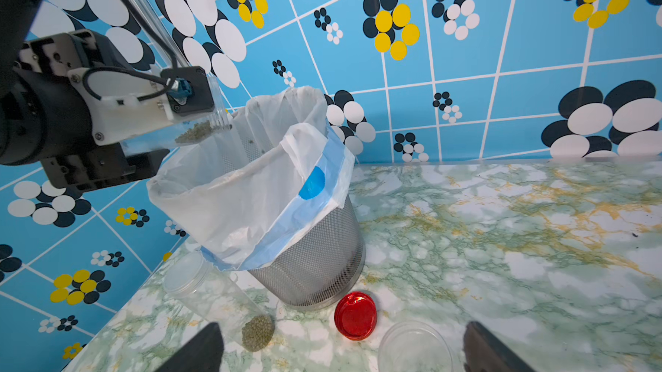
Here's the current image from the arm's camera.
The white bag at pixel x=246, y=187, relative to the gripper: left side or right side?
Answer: The white bag at pixel x=246, y=187? left.
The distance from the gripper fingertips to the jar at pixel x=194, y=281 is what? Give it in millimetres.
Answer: 273 millimetres from the fingertips.
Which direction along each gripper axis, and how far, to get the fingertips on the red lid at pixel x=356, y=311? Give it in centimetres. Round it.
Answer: You'd move 3 centimetres to the right, 23 centimetres down and 21 centimetres forward.
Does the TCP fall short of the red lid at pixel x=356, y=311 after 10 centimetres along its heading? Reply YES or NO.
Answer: YES.
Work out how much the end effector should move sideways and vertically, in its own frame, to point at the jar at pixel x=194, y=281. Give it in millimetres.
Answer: In the gripper's frame, pointing the fingers straight at the jar at pixel x=194, y=281 calls for a shift of 174 millimetres to the left and 135 millimetres down.
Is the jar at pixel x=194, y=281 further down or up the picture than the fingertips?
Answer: The jar at pixel x=194, y=281 is further up in the picture.
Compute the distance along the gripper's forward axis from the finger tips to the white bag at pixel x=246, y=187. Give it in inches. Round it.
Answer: Roughly 6 inches ahead of the tips.
